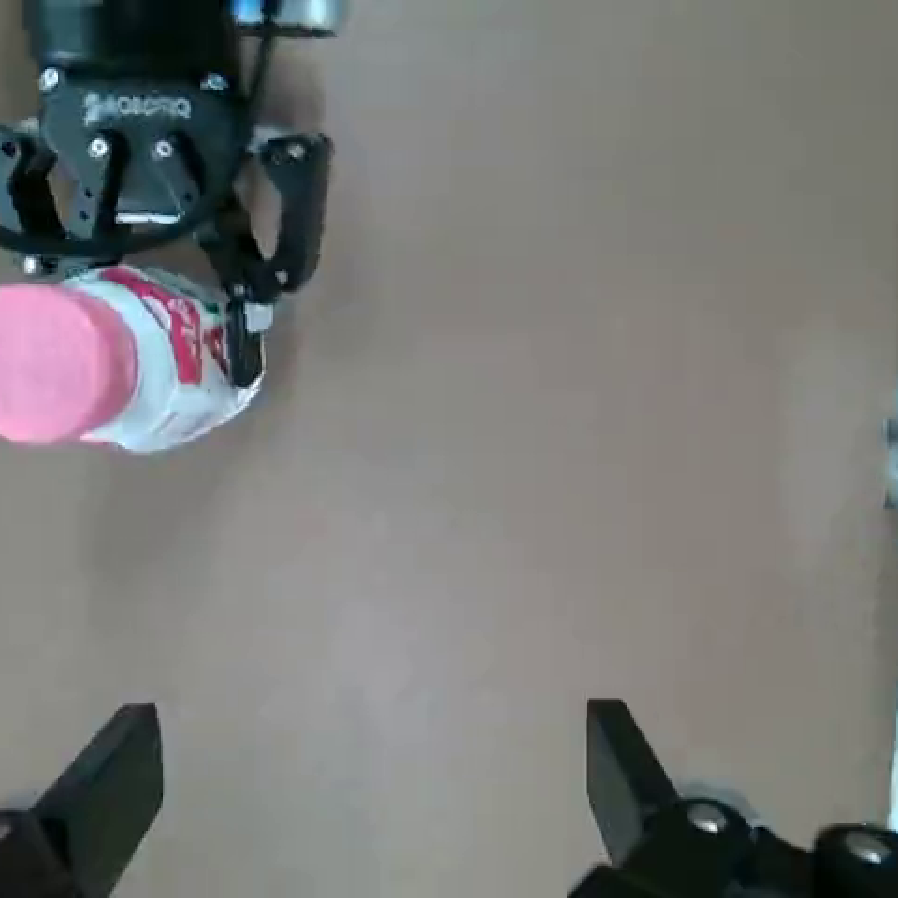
For a straight-on approach to the drink bottle @ (174, 362), what lateral and vertical repositioning does the gripper need first? [meters] Just the number. Positive means left and up.
(0.076, 0.074)
please estimate depth for the drink bottle @ (174, 362)
[meters] Just the number.
0.249
